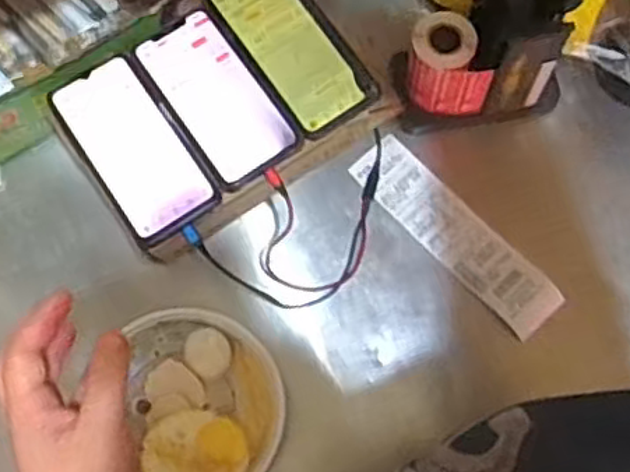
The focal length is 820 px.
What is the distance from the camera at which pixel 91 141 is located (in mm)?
652

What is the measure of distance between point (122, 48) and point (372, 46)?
0.783 ft

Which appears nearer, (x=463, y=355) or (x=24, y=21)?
(x=463, y=355)

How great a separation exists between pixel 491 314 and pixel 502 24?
23.9 cm

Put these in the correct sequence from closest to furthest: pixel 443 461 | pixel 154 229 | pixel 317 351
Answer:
pixel 443 461 → pixel 154 229 → pixel 317 351

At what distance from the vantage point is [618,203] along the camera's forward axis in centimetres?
72.9

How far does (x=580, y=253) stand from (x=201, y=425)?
0.363m

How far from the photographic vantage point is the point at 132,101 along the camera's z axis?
0.662m

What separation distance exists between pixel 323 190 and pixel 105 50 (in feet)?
0.727

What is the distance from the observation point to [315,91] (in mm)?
657

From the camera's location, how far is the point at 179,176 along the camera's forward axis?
25.33 inches

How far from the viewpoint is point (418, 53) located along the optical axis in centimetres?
66.9

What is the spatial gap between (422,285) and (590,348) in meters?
0.148

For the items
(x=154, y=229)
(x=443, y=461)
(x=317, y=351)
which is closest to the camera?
(x=443, y=461)

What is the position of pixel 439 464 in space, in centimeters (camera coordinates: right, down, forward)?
(5.9, 10.8, 38.8)

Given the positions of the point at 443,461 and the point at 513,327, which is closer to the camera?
the point at 443,461

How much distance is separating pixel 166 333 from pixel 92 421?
0.252 meters

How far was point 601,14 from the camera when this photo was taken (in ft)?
2.178

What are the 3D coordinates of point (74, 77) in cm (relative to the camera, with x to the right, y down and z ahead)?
(-19.5, -12.9, 66.4)

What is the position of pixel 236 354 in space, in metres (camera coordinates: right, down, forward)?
(-0.062, 0.094, 0.650)

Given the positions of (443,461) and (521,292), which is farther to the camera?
(521,292)

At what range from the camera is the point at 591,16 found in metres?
0.674

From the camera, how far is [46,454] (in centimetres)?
40.6
